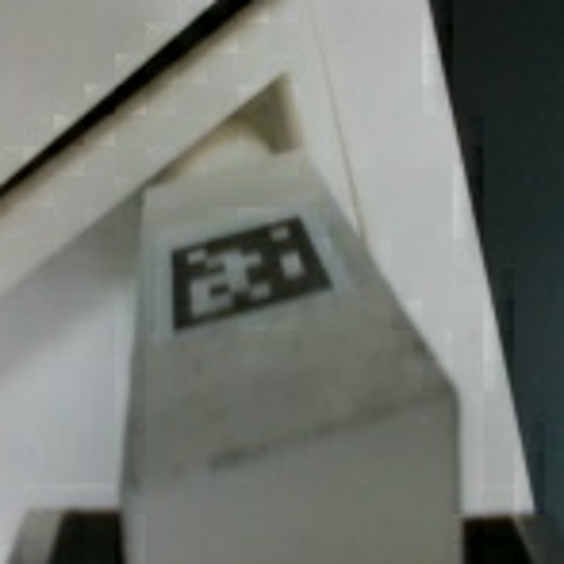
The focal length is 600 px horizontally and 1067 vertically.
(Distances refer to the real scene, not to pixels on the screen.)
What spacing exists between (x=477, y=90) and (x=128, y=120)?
0.086 meters

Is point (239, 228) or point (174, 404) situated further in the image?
point (239, 228)

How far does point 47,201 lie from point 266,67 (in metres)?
0.042

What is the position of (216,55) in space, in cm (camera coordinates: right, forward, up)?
(-1.2, 10.9, 2.3)

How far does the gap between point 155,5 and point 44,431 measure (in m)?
0.068

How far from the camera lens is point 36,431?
140mm

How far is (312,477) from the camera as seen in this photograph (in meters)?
0.054

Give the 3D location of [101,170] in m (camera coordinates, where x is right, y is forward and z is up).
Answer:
(-0.033, 0.109, 0.011)

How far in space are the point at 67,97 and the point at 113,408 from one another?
5.2 cm

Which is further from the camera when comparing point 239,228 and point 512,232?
point 512,232

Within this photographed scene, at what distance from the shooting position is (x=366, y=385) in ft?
0.191

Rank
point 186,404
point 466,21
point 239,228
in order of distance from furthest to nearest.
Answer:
point 466,21, point 239,228, point 186,404

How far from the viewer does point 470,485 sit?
0.131 meters

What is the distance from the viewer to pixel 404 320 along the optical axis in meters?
0.066

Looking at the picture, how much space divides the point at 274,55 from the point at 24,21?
44 millimetres

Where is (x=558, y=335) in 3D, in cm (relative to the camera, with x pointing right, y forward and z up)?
(7.2, 16.4, -0.8)

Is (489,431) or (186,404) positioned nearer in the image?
(186,404)

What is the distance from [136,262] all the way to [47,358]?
24mm

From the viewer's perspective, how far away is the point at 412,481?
0.183 ft

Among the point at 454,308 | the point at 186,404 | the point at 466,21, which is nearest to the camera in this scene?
the point at 186,404

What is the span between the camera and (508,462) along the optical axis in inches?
5.20

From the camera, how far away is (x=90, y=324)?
13.9 cm

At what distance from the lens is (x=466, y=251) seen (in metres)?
0.123
